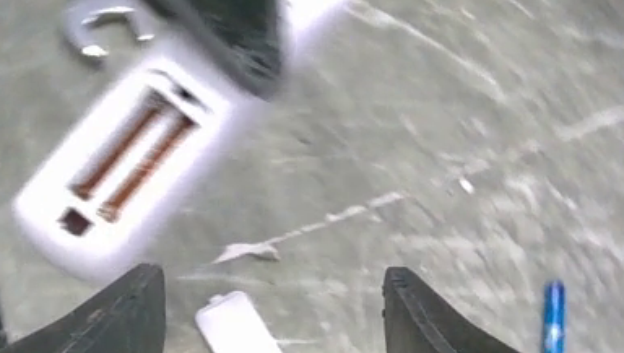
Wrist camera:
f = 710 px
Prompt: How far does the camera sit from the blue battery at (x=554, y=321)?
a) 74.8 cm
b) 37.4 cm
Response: b) 37.4 cm

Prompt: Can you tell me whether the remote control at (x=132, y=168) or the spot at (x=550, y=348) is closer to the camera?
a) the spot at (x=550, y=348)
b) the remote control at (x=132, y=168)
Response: b) the remote control at (x=132, y=168)

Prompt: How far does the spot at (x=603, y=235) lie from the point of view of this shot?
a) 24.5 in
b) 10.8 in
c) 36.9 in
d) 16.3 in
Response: d) 16.3 in

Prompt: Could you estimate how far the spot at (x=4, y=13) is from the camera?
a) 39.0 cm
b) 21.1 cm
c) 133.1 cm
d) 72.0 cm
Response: a) 39.0 cm

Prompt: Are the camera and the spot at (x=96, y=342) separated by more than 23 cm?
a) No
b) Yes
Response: a) No

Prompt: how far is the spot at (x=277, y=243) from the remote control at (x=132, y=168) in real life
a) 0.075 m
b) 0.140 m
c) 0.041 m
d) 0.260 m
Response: b) 0.140 m

